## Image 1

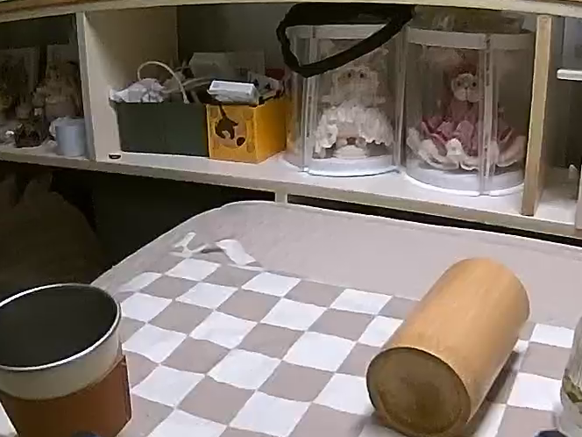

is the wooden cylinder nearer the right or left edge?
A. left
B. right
B. right

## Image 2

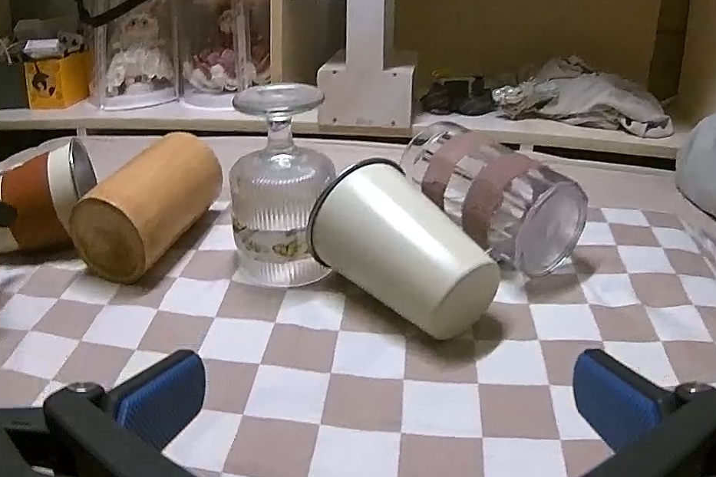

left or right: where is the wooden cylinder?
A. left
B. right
A. left

